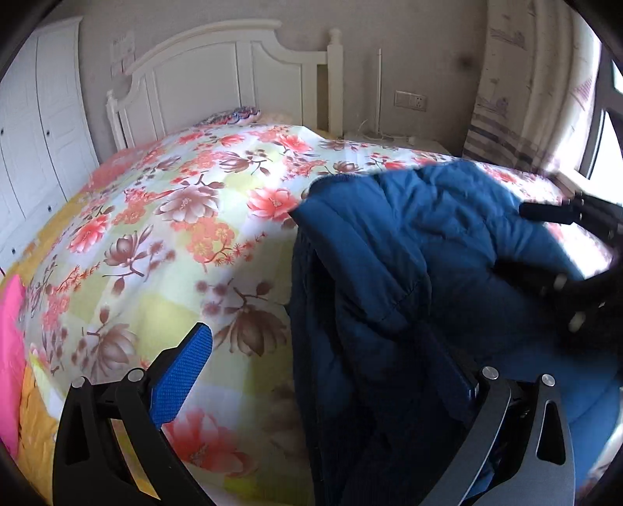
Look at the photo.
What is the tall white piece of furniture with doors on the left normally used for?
It looks like a wardrobe, which is normally used for storing clothes.
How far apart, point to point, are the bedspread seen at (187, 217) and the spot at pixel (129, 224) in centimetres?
Taking depth into account, the bedspread seen at (187, 217) and the spot at pixel (129, 224) are 8.5 cm apart.
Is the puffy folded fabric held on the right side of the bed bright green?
No, the puffy folded fabric is dark blue, not bright green.
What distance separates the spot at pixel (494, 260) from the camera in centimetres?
Looking through the camera, the spot at pixel (494, 260) is about 11.8 cm away.
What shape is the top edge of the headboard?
The top edge of the headboard is curved, rising in an arch toward a raised section.
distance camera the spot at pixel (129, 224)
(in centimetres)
From the viewpoint of this photo, the spot at pixel (129, 224) is 22.7 cm away.
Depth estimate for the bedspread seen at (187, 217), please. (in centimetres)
From the lens, the bedspread seen at (187, 217) is about 23.7 cm away.
